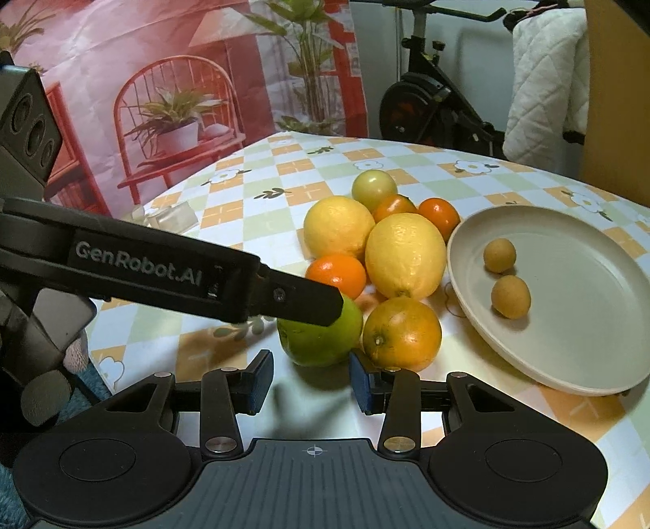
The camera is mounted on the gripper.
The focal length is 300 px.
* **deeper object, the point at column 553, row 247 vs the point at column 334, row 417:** point at column 553, row 247
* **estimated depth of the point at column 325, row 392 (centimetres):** 17.1
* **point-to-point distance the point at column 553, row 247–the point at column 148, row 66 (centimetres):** 107.3
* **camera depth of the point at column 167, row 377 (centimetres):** 8.4
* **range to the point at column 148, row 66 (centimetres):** 65.8
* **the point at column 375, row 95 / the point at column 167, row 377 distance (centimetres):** 170.1
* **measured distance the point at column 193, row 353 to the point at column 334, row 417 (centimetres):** 11.3
